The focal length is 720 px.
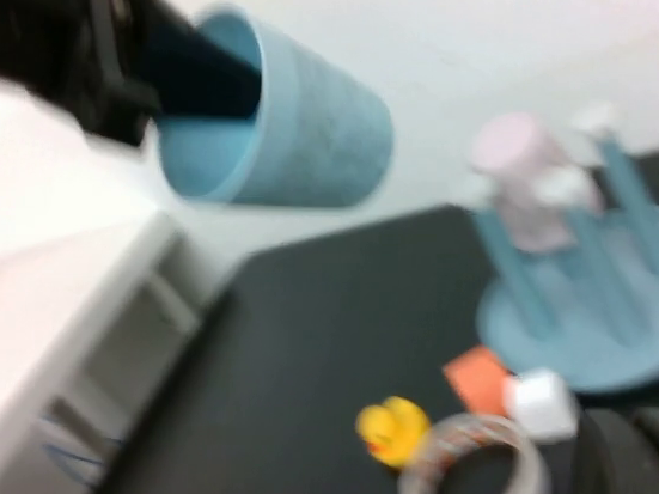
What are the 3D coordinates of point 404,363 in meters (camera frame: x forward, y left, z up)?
(0.597, -0.063, -0.097)

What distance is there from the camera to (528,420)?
1.487 feet

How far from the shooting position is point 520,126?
0.479 m

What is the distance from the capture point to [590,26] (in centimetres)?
61.0

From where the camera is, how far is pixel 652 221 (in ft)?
1.592

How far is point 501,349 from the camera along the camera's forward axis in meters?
0.529

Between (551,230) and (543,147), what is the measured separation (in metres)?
0.057

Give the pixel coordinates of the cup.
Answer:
(282, 116)

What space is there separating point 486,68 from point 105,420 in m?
0.783

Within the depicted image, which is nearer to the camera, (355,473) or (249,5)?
(355,473)

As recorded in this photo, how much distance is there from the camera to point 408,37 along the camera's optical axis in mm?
674

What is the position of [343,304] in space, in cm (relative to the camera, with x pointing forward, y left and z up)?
(71.2, -1.4, -5.7)

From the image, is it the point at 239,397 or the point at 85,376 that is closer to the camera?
the point at 239,397

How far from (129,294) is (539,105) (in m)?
0.548

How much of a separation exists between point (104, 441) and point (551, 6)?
87.5 cm

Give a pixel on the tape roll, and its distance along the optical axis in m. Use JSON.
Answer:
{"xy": [474, 476], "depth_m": 0.467}

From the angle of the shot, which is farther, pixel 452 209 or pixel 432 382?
pixel 452 209

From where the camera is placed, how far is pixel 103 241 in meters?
1.006

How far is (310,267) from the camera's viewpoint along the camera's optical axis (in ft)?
2.626
